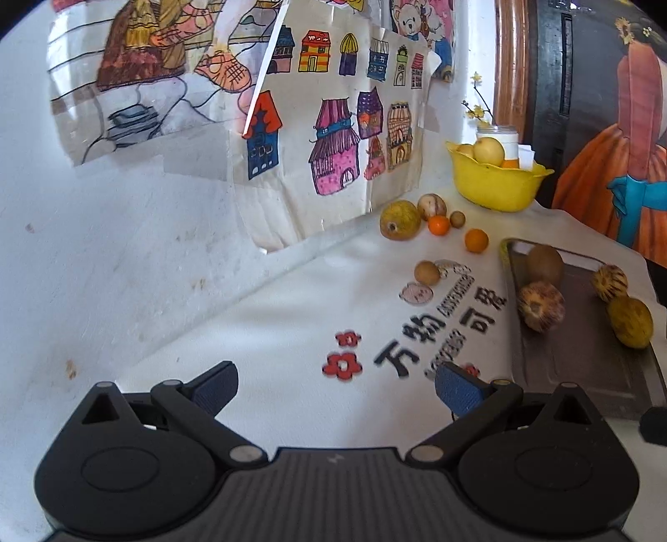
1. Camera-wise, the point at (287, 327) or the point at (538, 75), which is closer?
the point at (287, 327)
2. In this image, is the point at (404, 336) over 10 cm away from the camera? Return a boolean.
true
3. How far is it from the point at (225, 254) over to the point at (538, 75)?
90.9 cm
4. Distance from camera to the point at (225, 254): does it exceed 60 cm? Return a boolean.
false
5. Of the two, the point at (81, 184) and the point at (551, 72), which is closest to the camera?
the point at (81, 184)
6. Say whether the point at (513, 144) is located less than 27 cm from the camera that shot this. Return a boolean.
false
